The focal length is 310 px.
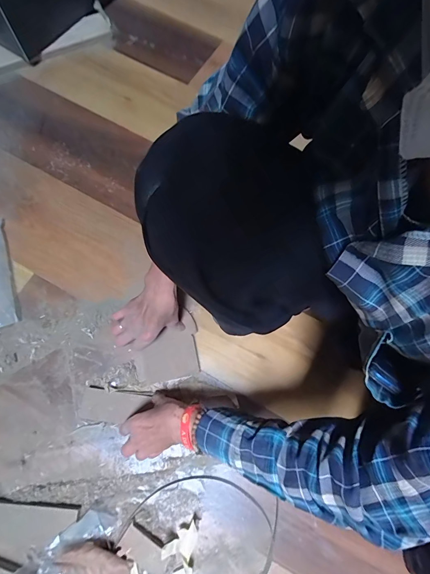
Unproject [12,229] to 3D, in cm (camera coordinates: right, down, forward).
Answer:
(-42.5, -12.2, 65.1)

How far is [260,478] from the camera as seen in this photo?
370mm

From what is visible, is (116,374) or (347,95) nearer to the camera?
(347,95)

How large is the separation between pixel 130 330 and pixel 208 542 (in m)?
0.371

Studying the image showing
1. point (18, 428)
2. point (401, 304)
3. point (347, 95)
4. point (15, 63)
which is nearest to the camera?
point (347, 95)

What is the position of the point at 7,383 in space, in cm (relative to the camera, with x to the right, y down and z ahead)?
(-37.6, 17.4, 56.7)

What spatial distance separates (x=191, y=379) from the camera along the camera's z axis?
1.911 feet

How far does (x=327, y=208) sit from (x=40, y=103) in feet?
2.694

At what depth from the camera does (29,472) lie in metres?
0.532

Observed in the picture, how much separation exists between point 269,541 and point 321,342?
349 mm

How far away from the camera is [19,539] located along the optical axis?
50.0 centimetres

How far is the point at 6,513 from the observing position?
50.4 centimetres

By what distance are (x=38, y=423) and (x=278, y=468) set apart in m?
0.436

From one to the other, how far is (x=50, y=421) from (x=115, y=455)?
0.131 meters

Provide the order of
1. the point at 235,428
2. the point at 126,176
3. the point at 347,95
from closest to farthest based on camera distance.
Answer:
1. the point at 347,95
2. the point at 235,428
3. the point at 126,176

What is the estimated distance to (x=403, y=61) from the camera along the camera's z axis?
0.147 meters

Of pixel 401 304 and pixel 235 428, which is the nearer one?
pixel 401 304

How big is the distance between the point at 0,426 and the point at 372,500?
0.583m

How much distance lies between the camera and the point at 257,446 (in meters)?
0.364

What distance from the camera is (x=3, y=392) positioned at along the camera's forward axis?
56.2cm

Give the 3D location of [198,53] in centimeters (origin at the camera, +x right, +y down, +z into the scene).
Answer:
(-4.7, -65.1, 84.7)

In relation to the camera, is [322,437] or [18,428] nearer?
[322,437]

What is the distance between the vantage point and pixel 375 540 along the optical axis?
28.9cm
